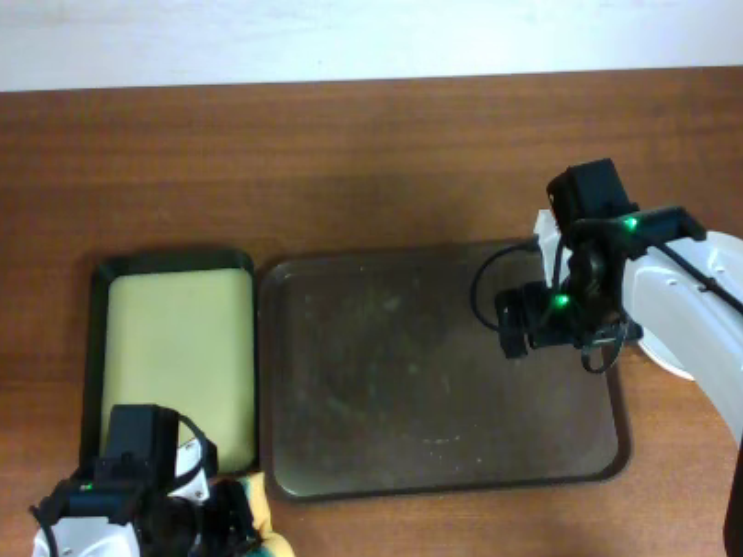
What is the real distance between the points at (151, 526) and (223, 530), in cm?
15.2
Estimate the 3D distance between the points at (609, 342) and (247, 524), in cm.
38.3
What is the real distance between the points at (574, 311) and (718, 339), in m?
0.23
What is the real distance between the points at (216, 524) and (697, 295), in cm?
46.0
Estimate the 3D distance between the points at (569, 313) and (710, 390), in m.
0.23
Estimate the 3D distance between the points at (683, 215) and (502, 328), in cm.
22.5
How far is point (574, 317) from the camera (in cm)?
76.1
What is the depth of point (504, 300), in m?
0.82
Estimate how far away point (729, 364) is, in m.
0.52
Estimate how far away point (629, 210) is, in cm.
69.9
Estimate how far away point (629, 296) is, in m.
0.62
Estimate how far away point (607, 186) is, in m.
0.70
